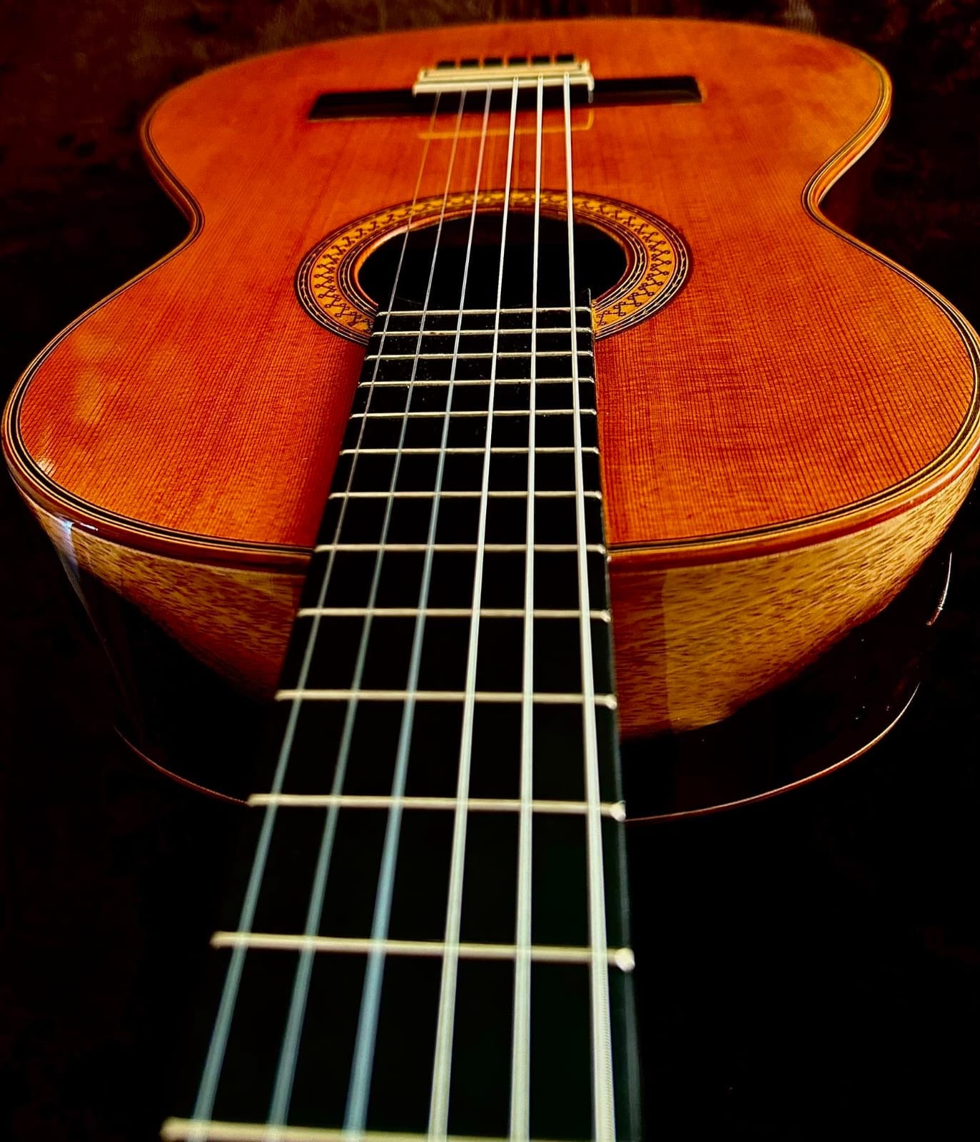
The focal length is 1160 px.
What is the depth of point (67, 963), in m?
0.37
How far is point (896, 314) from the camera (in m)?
0.29
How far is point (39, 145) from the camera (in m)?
0.54
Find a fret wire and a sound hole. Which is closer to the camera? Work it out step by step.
Fret wire: at (431, 948), depth ≈ 15.6 cm
Sound hole: at (485, 264), depth ≈ 38.1 cm
Comparison: 15.6 < 38.1
Closer: fret wire
